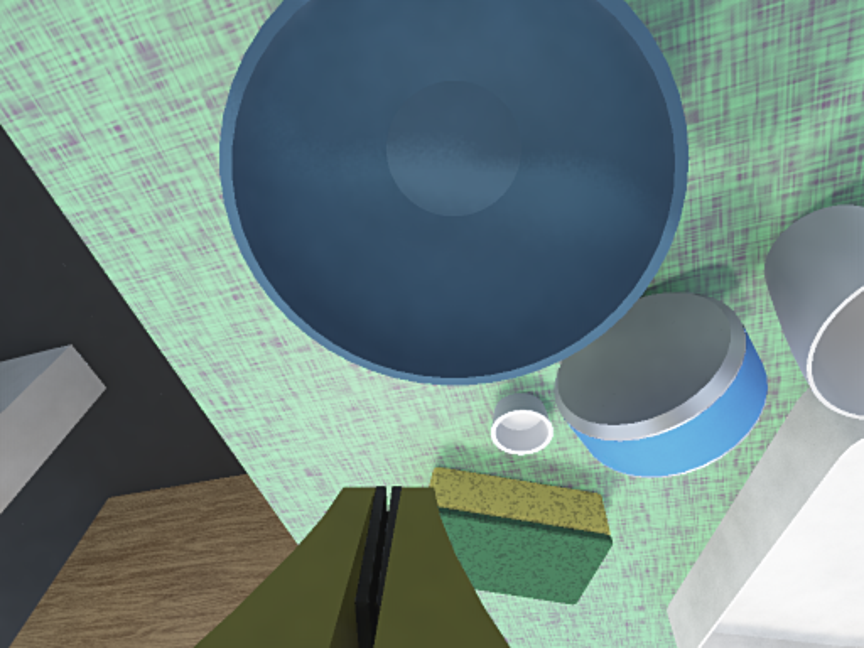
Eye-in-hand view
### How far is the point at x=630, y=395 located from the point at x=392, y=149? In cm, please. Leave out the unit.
14.5

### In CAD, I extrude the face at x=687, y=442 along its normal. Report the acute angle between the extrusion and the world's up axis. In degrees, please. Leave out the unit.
4

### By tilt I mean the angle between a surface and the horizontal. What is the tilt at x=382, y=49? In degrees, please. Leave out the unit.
39

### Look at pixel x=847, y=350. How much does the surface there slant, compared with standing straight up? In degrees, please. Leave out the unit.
11

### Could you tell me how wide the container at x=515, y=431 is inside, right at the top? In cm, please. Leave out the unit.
3.0

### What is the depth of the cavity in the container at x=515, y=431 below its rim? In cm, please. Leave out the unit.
1.5

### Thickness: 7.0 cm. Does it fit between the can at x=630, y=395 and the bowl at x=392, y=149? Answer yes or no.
No.

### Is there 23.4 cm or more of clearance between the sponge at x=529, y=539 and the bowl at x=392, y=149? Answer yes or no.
No.

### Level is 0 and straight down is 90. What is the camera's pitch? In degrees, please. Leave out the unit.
56

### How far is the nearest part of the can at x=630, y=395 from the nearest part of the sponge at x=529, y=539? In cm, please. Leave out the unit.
8.6

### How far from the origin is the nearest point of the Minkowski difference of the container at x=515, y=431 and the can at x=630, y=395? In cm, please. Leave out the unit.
2.4

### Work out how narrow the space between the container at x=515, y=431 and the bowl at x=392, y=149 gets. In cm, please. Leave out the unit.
7.1

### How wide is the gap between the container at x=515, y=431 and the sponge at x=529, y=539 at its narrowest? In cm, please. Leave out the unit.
3.8

